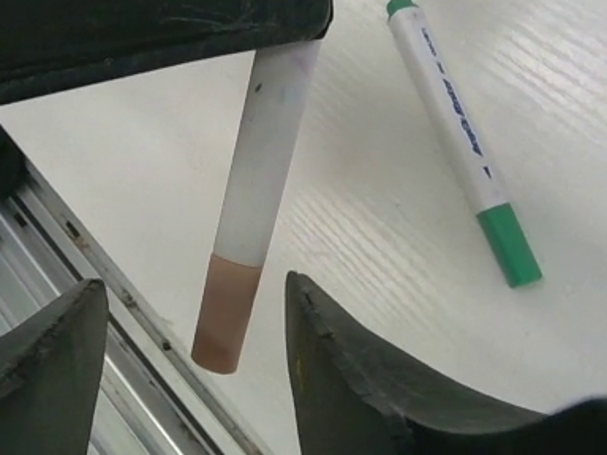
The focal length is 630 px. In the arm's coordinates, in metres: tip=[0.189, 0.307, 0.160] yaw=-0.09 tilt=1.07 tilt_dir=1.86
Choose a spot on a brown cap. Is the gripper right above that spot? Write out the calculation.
Brown cap: at (233, 283)
Going straight down, the gripper lands at: (384, 273)
Offset right in the image ≈ 0.010 m (measured in the arm's xy plane; from this camera angle, the point appears left of the landing spot)
Offset up in the image ≈ 0.001 m
Image right, in the arm's axes = (cos(yaw), sin(yaw)) = (cos(-0.09), sin(-0.09)) = (0.996, -0.090)
Image up, in the arm's axes = (-sin(yaw), cos(yaw)) = (0.090, 0.996)
Move = offset right * image right + offset up * image up = 0.010 * (0.996, -0.090) + 0.001 * (0.090, 0.996) = (0.010, 0.000) m
Goal = tip + move = (0.189, 0.307) + (0.010, 0.000) = (0.199, 0.307) m
Distance to move = sqrt(0.010^2 + 0.000^2) = 0.010 m
Lined up (within 0.02 m)? 0.010 < 0.02, so yes
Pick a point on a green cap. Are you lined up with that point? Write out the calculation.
Green cap: at (500, 221)
Going straight down, the gripper lands at: (384, 273)
Offset right in the image ≈ 0.047 m
Offset up in the image ≈ 0.019 m
Image right, in the arm's axes = (cos(yaw), sin(yaw)) = (cos(-0.09), sin(-0.09)) = (0.996, -0.090)
Image up, in the arm's axes = (-sin(yaw), cos(yaw)) = (0.090, 0.996)
Move = offset right * image right + offset up * image up = 0.047 * (0.996, -0.090) + 0.019 * (0.090, 0.996) = (0.049, 0.015) m
Goal = tip + move = (0.189, 0.307) + (0.049, 0.015) = (0.238, 0.322) m
Distance to move = sqrt(0.049^2 + 0.015^2) = 0.051 m
Lined up (within 0.02 m)? 0.051 >= 0.02, so no
